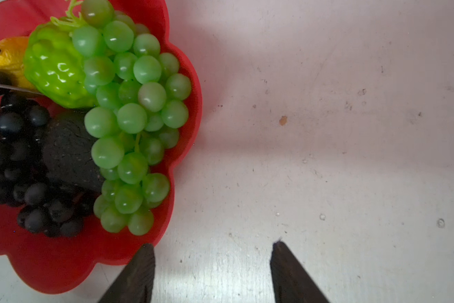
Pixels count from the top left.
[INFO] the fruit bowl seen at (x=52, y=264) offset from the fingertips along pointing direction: 60 millimeters.
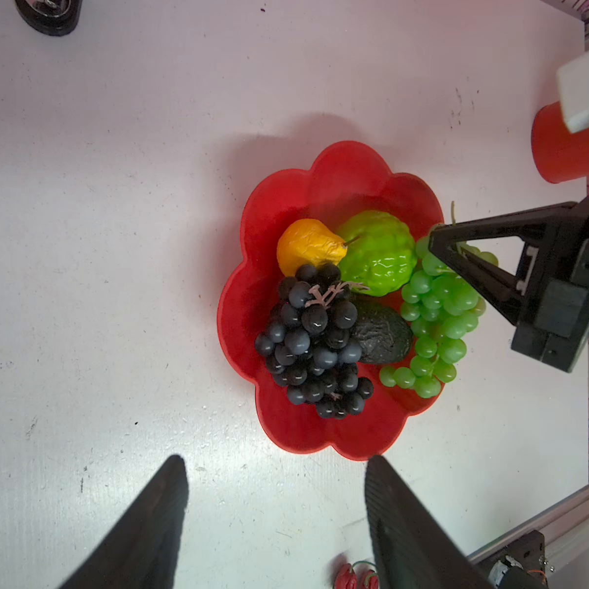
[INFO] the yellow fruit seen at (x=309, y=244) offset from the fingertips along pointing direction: 185 millimeters.
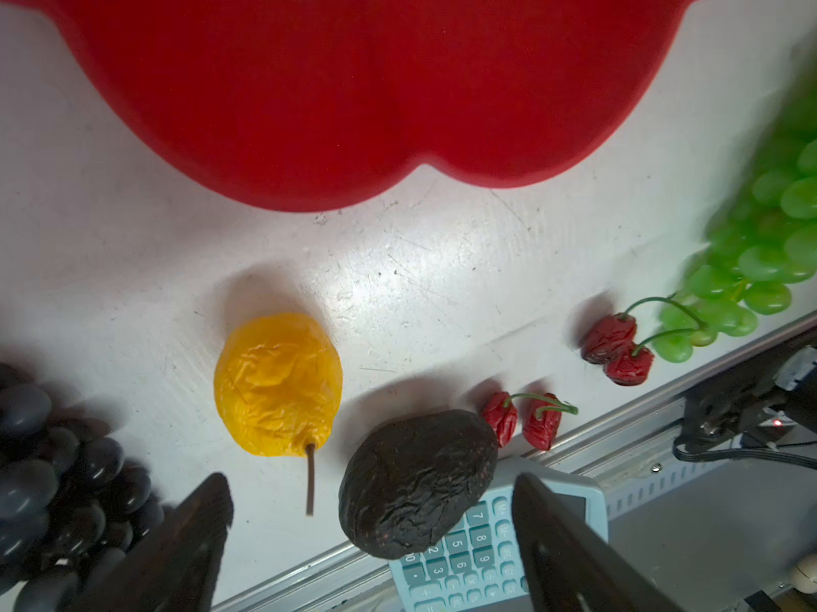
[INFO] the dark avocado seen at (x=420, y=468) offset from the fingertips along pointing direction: 53 millimeters.
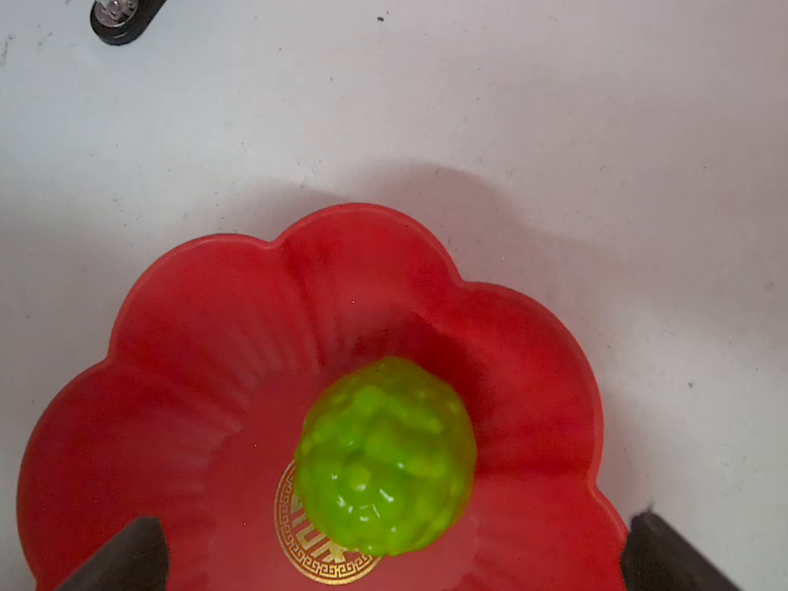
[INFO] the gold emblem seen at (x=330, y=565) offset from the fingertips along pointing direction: 92 millimeters.
